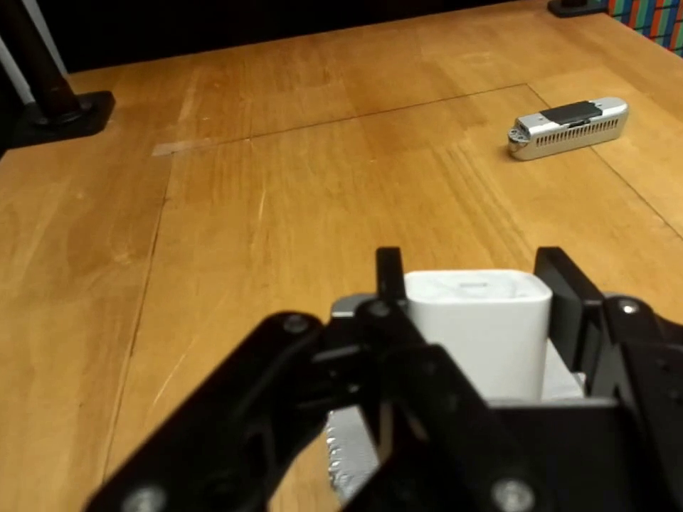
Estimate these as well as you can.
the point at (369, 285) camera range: 12 in.
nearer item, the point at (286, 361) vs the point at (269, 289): The point at (286, 361).
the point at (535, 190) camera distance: 14 in.
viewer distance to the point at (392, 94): 19 in.
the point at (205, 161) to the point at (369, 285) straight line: 8 in.
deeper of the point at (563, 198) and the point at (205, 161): The point at (205, 161).
